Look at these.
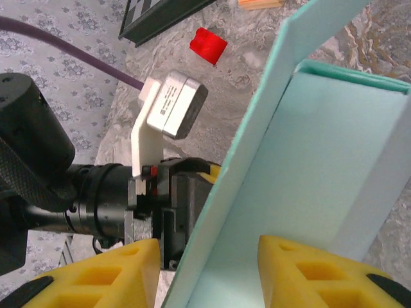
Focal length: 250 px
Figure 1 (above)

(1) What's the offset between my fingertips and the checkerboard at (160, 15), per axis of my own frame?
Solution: 78 mm left / 105 mm up / 425 mm forward
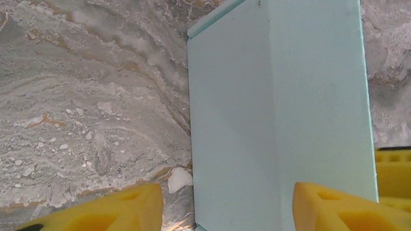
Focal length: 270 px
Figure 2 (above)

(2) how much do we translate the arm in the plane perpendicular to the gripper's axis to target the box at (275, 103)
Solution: 23 mm right / 14 mm up
